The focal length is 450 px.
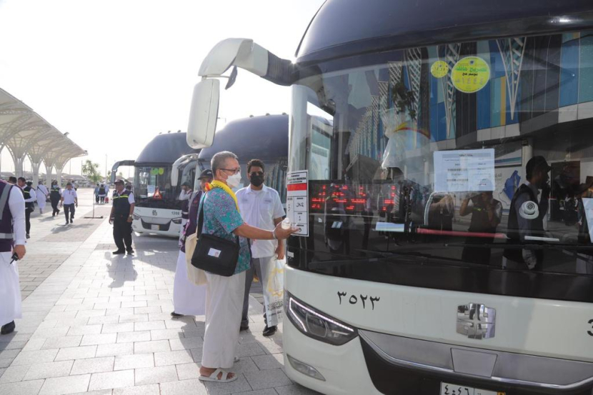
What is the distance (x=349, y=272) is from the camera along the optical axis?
2783 mm

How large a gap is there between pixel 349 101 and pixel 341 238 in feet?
2.91

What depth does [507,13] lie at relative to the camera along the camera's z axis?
2490 mm

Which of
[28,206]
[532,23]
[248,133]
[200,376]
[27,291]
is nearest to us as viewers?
[532,23]

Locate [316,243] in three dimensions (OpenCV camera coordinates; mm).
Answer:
(133, 302, 2936)

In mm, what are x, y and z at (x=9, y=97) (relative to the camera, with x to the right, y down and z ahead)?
(-14211, -4955, 22328)

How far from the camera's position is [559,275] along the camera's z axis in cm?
234

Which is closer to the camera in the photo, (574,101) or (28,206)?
(574,101)

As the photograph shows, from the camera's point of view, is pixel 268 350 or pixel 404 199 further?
pixel 268 350

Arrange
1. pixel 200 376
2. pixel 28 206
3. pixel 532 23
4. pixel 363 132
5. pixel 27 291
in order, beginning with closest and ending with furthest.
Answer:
pixel 532 23 → pixel 363 132 → pixel 200 376 → pixel 27 291 → pixel 28 206

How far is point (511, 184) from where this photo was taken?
2.52 meters

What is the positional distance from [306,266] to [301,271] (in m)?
0.06

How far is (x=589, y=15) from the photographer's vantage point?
237cm

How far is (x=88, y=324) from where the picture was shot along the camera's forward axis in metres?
5.27

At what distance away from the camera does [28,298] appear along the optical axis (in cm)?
645

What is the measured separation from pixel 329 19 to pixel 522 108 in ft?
4.42

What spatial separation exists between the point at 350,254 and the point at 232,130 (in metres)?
7.85

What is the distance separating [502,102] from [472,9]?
56cm

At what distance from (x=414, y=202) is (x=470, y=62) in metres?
0.87

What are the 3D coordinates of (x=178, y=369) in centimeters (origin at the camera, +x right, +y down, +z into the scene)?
(-104, 153, 400)

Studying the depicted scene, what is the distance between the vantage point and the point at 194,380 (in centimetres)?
378

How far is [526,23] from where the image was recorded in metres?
2.46

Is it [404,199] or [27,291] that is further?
[27,291]
